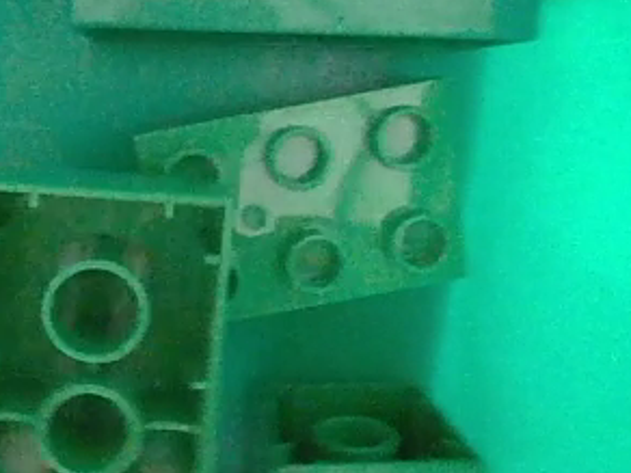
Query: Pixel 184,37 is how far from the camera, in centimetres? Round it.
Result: 13
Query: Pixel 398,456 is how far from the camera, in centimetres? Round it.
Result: 14
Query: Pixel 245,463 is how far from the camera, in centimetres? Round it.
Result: 15
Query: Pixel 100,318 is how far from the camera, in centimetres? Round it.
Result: 10
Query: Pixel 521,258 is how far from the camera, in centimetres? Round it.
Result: 14
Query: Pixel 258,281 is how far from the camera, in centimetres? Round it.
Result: 13
